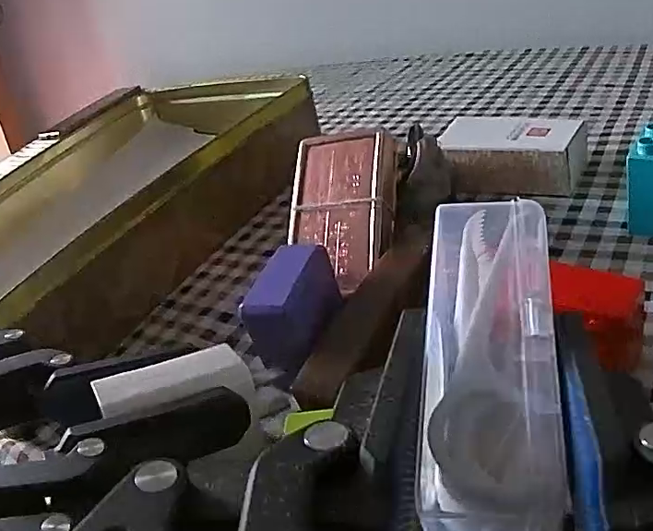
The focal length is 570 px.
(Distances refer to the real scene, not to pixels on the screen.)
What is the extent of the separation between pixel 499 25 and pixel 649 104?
0.754ft

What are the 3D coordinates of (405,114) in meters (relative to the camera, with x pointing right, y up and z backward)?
(0.057, 0.112, -0.409)

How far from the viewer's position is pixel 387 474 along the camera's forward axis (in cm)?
7.9

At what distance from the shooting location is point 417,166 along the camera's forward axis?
246 mm

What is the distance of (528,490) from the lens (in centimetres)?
8.8

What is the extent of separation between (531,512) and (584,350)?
0.033 m

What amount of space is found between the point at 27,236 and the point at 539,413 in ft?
1.315

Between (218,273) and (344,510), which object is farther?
(218,273)

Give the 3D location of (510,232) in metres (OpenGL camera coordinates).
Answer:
(0.041, 0.007, -0.121)

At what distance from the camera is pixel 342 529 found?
0.242 ft

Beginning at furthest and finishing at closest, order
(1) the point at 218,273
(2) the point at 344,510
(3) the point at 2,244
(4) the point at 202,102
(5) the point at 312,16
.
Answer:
(5) the point at 312,16, (4) the point at 202,102, (3) the point at 2,244, (1) the point at 218,273, (2) the point at 344,510

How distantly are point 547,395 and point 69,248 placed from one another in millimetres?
208

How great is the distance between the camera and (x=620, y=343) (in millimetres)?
150

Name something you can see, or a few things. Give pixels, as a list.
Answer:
- clear plastic case [492, 377]

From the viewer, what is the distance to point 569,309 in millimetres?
151

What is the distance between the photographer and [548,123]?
269 mm

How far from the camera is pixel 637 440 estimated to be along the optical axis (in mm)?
73

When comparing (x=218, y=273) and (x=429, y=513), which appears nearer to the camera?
(x=429, y=513)
